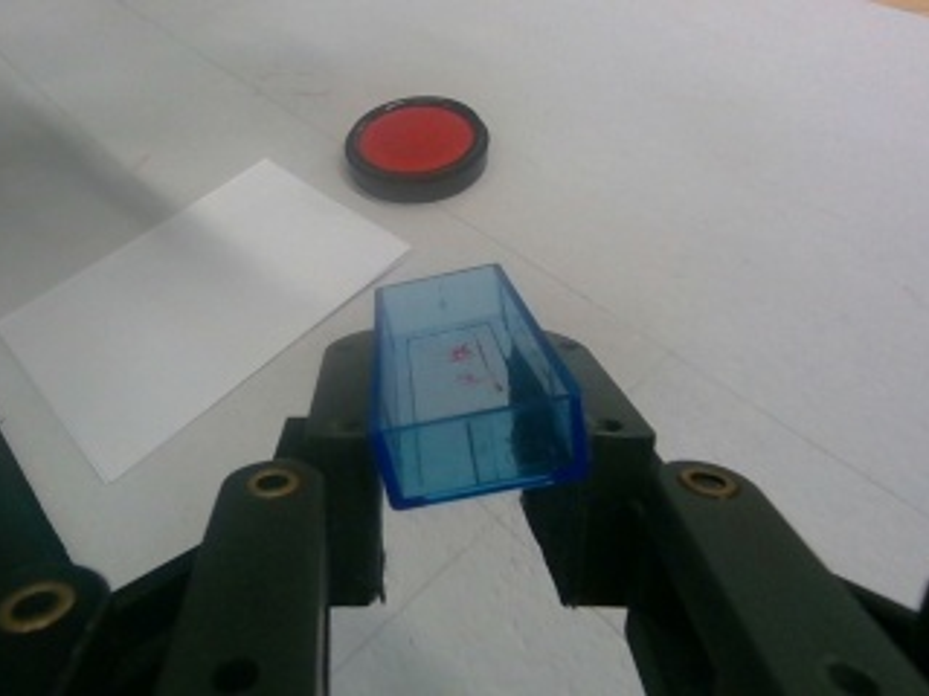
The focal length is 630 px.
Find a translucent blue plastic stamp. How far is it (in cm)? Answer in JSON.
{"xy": [474, 404], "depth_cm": 7.5}
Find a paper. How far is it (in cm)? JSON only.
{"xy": [152, 332], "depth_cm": 25.8}
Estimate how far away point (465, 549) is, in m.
0.193
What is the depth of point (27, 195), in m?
0.321
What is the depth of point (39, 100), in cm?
37.8
